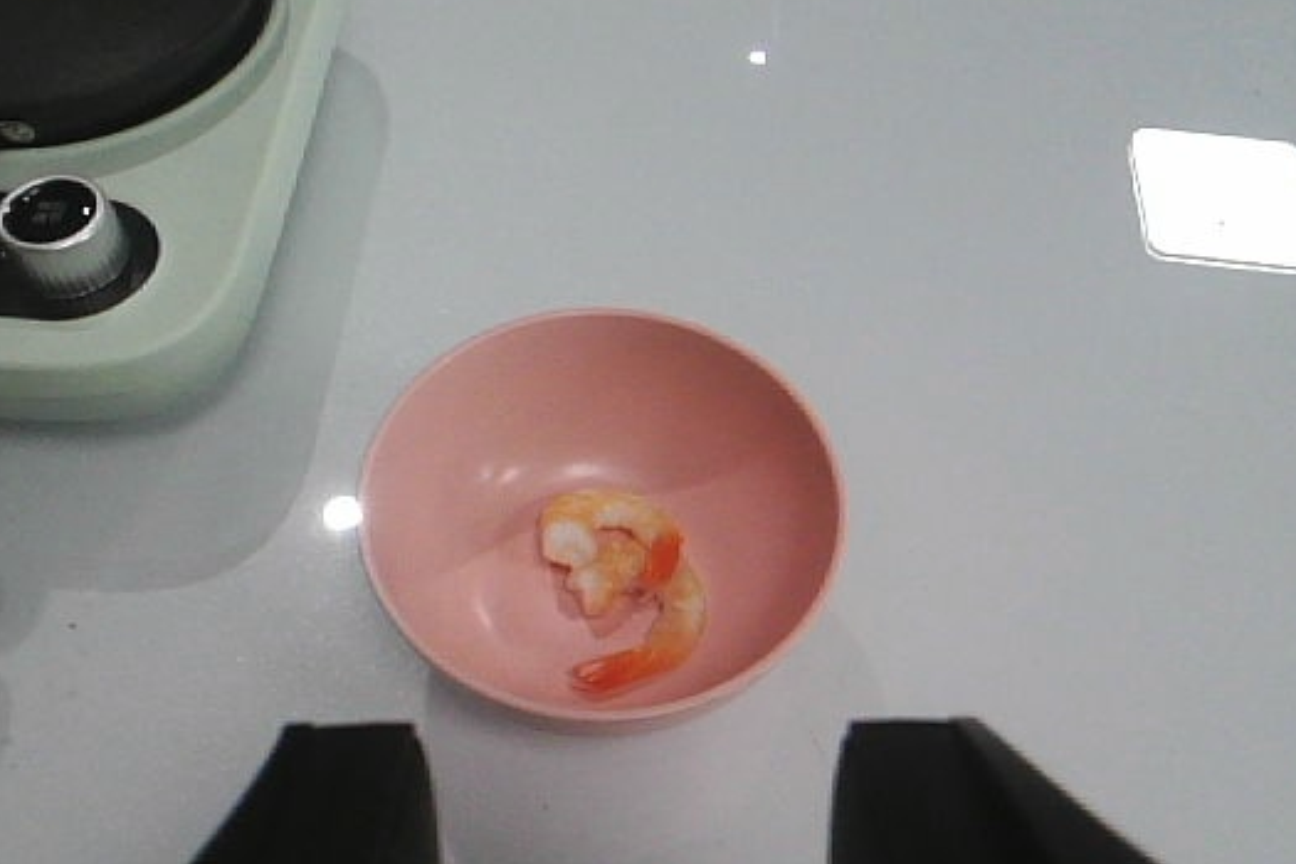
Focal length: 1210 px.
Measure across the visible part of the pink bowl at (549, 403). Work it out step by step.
Physical size ≈ 13.1 cm
Edges: (366, 517), (843, 517)
Size in pixels = 843 - 366 = 477 px
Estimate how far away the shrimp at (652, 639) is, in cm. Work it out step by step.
Physical size ≈ 4.3 cm
Edges: (598, 692), (703, 591)
Size in pixels = sqrt((703 - 598)^2 + (692 - 591)^2) = 146 px
Distance from the camera = focal length * physical size / size in pixels = 1210 * 4.3 / 146 = 35.6 cm
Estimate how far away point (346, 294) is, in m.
0.451
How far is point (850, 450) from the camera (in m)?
0.418
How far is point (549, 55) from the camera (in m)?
0.531
